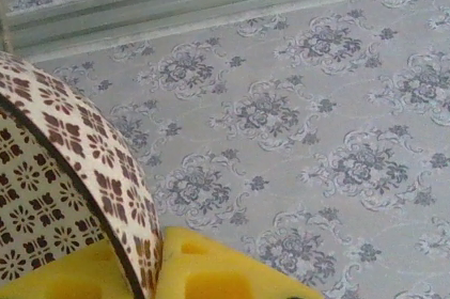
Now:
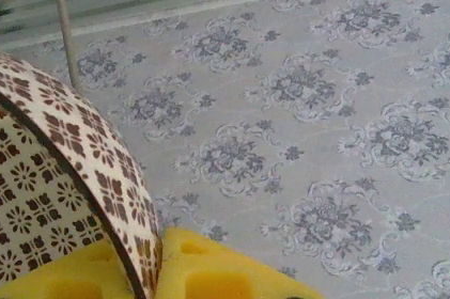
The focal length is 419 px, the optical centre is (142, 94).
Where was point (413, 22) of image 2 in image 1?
[373, 48]
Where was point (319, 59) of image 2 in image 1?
[283, 85]
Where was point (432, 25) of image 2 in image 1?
[391, 50]
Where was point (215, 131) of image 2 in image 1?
[181, 161]
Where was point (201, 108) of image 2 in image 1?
[167, 137]
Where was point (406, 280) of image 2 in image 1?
out of view
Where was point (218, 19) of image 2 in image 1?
[184, 44]
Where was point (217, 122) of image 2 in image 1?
[183, 151]
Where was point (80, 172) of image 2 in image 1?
on the gripper
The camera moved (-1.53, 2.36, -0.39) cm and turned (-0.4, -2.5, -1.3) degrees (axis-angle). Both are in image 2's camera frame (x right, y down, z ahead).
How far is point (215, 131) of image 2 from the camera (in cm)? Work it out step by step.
Same point in image 1: (181, 161)
Lens distortion: small
With the camera's turn undone = (181, 161) rotated by (0.4, 2.5, 1.3) degrees = (198, 159)
Parallax in y = 159 - 131 = 28 px
Pixels from centre = 159 - 94 = 65 px
Depth = (focal length × move down - pixels from centre × move ahead) / parallax = (419 × 2.36 - 65 × (-0.39)) / 28 = (988.84 - (-25.35)) / 28 = 1014.19 / 28 = 36.2 cm
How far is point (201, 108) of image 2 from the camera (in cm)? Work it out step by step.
Same point in image 1: (167, 137)
Lens distortion: small
With the camera's turn undone = (167, 137) rotated by (0.4, 2.5, 1.3) degrees = (184, 135)
Parallax in y = 135 - 108 = 27 px
Pixels from centre = 135 - 94 = 41 px
Depth = (focal length × move down - pixels from centre × move ahead) / parallax = (419 × 2.36 - 41 × (-0.39)) / 27 = (988.84 - (-15.99)) / 27 = 1004.83 / 27 = 37.2 cm
